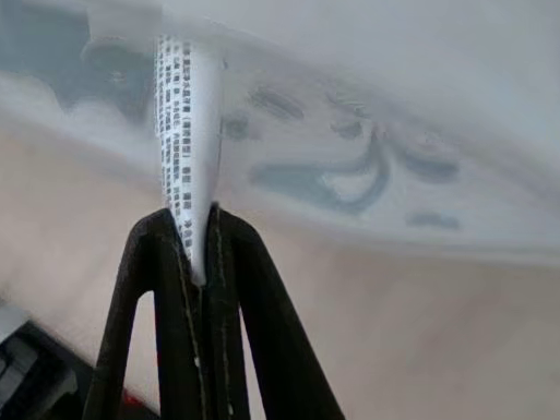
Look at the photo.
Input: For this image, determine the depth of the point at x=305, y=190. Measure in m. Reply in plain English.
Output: The depth of the point at x=305, y=190 is 0.214 metres.
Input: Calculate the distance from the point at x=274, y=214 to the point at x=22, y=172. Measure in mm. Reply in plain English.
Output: As the crow flies, the point at x=274, y=214 to the point at x=22, y=172 is 84 millimetres.
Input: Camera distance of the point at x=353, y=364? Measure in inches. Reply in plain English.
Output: Looking through the camera, the point at x=353, y=364 is about 8.6 inches away.
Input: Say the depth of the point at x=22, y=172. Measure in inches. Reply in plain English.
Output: In this image, the depth of the point at x=22, y=172 is roughly 8.8 inches.
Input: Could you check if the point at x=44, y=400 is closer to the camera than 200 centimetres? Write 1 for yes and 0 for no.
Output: 1
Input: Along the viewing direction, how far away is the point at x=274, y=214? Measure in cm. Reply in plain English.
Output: In camera coordinates, the point at x=274, y=214 has a depth of 21.7 centimetres.
